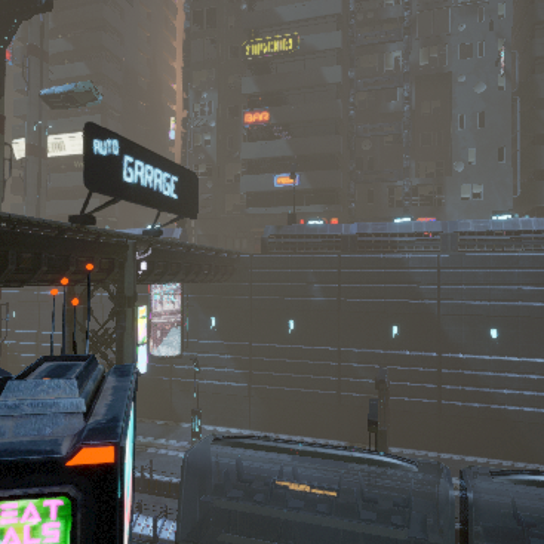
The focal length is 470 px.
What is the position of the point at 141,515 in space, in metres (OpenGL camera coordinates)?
(-5.37, -9.88, -19.20)

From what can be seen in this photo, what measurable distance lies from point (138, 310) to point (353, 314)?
48.3 feet

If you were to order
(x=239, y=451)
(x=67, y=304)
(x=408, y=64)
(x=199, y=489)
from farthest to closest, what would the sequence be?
(x=408, y=64)
(x=239, y=451)
(x=67, y=304)
(x=199, y=489)

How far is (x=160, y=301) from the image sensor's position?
3430 centimetres

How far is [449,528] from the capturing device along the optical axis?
12.8 metres

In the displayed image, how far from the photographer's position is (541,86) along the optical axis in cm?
4071

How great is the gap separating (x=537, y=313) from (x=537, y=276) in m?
2.11

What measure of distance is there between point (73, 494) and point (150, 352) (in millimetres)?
32204

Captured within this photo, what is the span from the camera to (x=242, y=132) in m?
46.2

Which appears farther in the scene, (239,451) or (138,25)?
(138,25)

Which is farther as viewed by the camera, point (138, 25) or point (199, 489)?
point (138, 25)

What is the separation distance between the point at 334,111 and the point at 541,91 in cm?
1726

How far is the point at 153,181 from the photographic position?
17036 mm

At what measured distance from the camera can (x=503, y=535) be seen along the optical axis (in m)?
13.9

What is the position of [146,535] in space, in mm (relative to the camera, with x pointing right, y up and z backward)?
(-4992, -10323, -18507)

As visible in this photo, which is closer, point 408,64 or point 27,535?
point 27,535

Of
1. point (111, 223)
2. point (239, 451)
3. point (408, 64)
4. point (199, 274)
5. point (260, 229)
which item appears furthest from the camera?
point (111, 223)

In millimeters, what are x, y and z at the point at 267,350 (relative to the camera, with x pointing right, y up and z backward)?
(-399, -5265, -32109)

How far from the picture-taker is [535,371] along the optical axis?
2788 cm

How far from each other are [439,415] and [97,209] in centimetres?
2406

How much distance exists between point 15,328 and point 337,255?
27.2m

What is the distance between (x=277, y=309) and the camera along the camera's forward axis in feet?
105

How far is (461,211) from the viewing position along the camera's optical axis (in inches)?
1608
